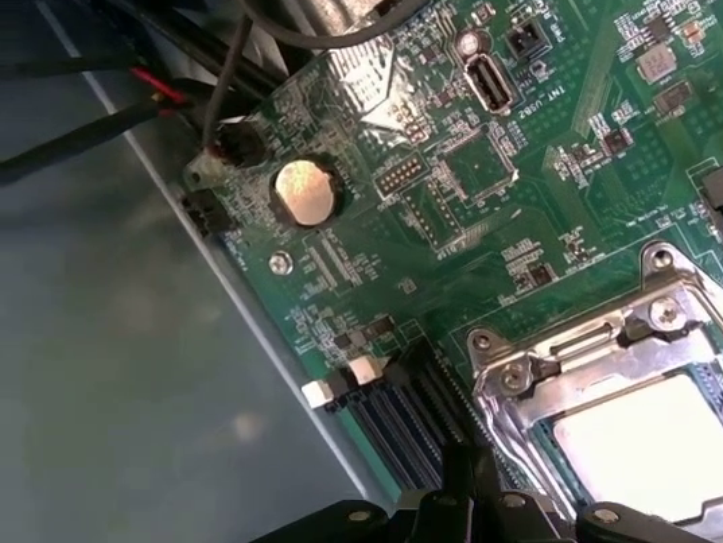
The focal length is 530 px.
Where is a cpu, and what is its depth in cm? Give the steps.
Position in the image: (660, 446)
Edge pixels: (588, 490), (716, 417)
Span in the image = sqrt((716 - 588)^2 + (490 - 417)^2) = 147 px
Real span ≈ 4.3 cm
Depth = focal length * real span / span in the image = 530 * 4.3 / 147 = 15.5 cm
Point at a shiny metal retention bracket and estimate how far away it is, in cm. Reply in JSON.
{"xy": [673, 320], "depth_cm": 13.7}
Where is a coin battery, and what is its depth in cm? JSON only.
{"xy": [303, 192], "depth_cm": 16.0}
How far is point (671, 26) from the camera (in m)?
0.12
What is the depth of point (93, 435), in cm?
12.2
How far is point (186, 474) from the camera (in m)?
0.14
